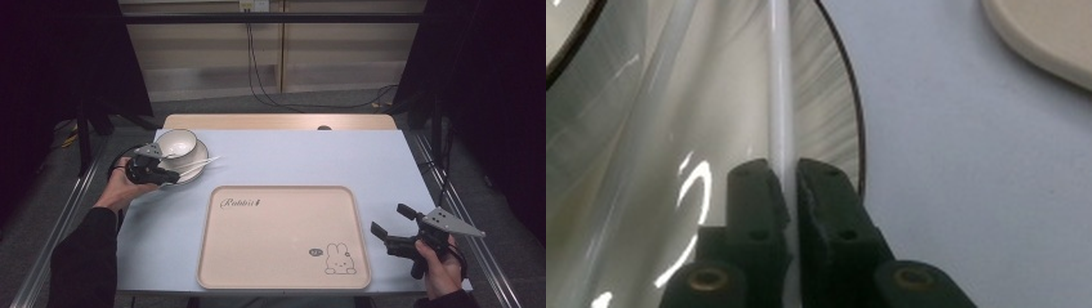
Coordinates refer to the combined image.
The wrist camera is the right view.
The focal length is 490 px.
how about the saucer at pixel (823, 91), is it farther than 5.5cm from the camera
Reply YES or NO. YES
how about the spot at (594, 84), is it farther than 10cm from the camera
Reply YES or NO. NO
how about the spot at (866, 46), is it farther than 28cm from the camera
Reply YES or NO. NO
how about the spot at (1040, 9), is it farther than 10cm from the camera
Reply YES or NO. YES
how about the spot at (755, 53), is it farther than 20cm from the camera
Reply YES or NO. NO
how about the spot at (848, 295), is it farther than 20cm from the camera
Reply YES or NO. NO
